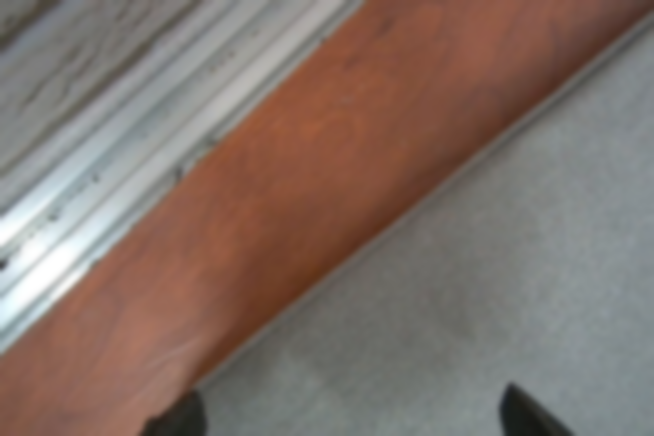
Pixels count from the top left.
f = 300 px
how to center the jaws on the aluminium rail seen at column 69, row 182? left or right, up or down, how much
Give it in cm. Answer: 13.3 left, 4.0 up
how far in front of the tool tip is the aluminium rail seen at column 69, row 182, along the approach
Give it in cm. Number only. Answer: 7.0
